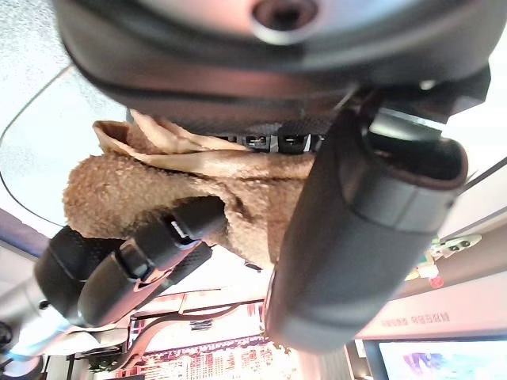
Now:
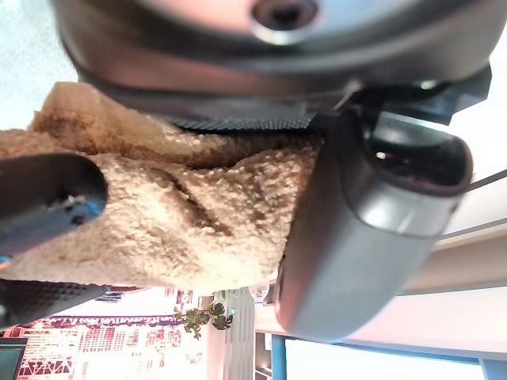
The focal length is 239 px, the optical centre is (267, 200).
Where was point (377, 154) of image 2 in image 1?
on the gripper
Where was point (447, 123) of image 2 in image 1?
on the gripper
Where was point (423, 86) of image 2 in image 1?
on the gripper
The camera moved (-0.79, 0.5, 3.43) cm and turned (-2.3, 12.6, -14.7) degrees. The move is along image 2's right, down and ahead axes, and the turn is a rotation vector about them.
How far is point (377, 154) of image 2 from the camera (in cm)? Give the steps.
In image 1: it moves with the camera, so can't triangulate
Depth by eye ≈ 5.5 cm
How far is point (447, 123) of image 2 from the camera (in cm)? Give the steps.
In image 1: it moves with the camera, so can't triangulate
Depth by eye ≈ 5.5 cm
